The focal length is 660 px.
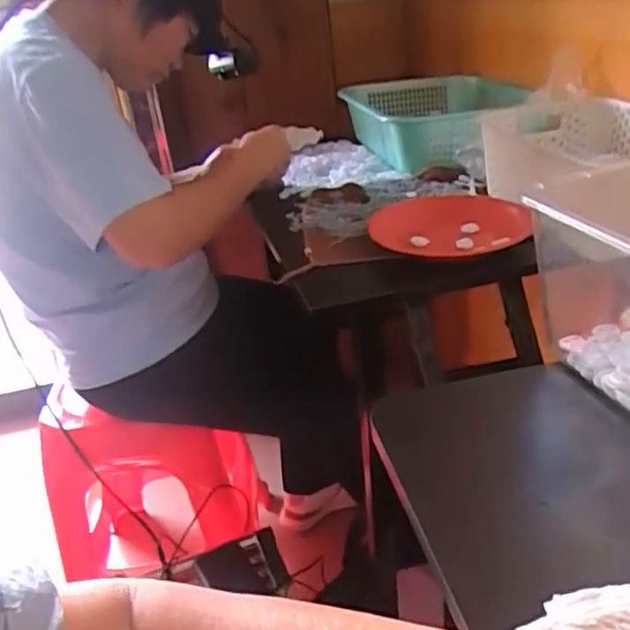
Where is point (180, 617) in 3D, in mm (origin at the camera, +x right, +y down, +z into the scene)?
(-67, 150, 325)

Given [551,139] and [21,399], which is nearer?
[551,139]

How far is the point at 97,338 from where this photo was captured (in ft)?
2.91

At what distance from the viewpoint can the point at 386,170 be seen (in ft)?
3.50

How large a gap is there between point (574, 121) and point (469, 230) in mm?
285

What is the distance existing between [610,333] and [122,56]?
2.352 ft

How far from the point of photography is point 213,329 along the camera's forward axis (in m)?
0.94

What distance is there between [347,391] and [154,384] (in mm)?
276

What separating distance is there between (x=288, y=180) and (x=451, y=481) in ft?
2.24

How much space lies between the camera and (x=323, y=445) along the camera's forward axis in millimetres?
1000

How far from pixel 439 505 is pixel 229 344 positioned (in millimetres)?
439

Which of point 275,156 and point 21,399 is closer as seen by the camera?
point 275,156

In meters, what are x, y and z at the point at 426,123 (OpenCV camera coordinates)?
(0.163, -0.279, 0.956)

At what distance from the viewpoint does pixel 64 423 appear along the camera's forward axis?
1.01 meters

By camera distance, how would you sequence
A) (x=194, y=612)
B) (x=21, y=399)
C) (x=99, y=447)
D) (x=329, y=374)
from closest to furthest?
(x=194, y=612), (x=329, y=374), (x=99, y=447), (x=21, y=399)

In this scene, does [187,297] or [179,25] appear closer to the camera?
[179,25]

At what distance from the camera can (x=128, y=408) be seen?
0.94 metres

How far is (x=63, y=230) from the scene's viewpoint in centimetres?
79.9

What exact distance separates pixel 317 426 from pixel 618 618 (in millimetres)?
620

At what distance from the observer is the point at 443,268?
728 millimetres

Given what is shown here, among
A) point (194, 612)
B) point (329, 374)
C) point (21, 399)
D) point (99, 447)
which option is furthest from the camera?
point (21, 399)

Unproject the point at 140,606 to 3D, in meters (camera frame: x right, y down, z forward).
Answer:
(-0.088, 0.147, 0.331)

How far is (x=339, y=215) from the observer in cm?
89.8
